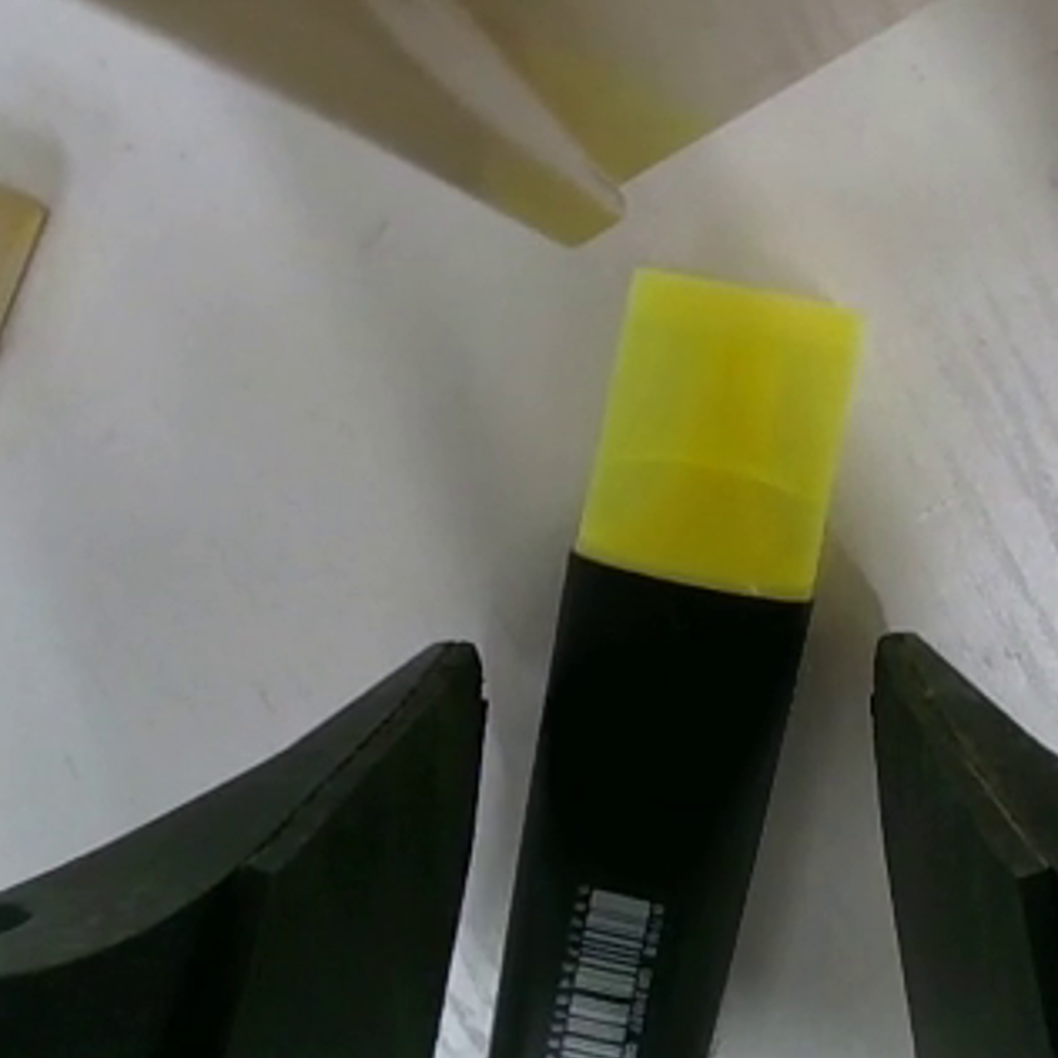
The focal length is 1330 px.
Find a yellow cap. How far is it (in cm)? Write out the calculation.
Location: (711, 483)
Opposite edges: (692, 581), (750, 292)
Apparent size = sqrt((750 - 692)**2 + (581 - 292)**2) = 295 px
Real size ~ 3.2 cm
Depth = focal length * real size / apparent size = 1330 * 3.2 / 295 = 14.4 cm
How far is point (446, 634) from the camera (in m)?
0.159
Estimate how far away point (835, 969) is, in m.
0.156
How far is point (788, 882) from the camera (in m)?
0.156
